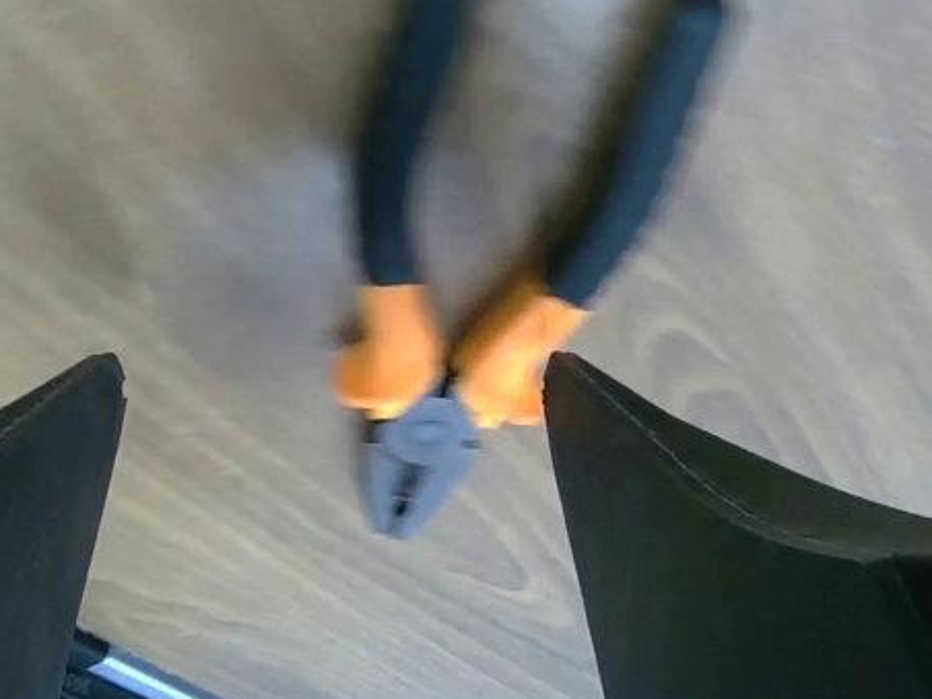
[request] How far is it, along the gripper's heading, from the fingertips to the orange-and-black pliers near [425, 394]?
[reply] 0.7 cm
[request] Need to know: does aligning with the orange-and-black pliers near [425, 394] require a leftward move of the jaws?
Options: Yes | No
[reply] No
